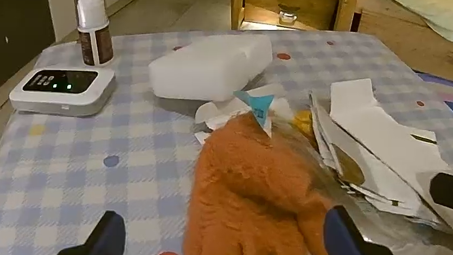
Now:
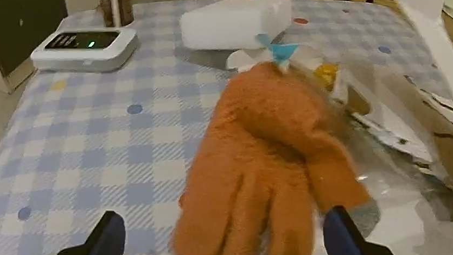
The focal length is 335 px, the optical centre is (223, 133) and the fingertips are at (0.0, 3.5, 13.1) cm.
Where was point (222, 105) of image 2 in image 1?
[203, 167]
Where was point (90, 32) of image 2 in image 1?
[69, 71]
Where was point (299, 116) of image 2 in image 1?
[289, 182]
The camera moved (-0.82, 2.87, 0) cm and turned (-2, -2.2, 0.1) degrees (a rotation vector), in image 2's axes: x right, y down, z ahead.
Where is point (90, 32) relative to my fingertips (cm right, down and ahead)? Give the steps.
In image 1: (69, 71)
Lens distortion: too large to triangulate
Estimated depth ≈ 28.9 cm
Right of the camera ≈ -12.5 cm
Down from the camera ≈ -9.5 cm
From the fingertips = (right, down, depth) - fingertips = (-12.5, -9.5, 28.9) - (0.0, 3.5, 13.1) = (-12.5, -13.0, 15.8) cm
Between the fingers? no
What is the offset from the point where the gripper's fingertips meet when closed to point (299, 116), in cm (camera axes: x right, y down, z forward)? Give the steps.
In image 1: (289, 182)
Lens distortion: small
Without the rotation = (289, 182) rotated by (2, 2.2, -0.1) degrees = (302, 170)
Shift in y = 170 - 116 = 54 px
Pixels from centre = 170 - 133 = 37 px
Depth = (focal length × move down - pixels from centre × move ahead) / shift = (335 × 2.87 - 37 × 0) / 54 = (961.45 - 0) / 54 = 961.45 / 54 = 17.8 cm
Right of the camera = (x - centre x) × depth / focal length = (299 - 223) × 17.8 / 335 = 4.0 cm
Down from the camera = (y - centre y) × depth / focal length = (116 - 133) × 17.8 / 335 = -0.9 cm
From the fingertips = (right, down, depth) - fingertips = (4.0, -0.9, 17.8) - (0.0, 3.5, 13.1) = (4.0, -4.4, 4.7) cm
Between the fingers? no
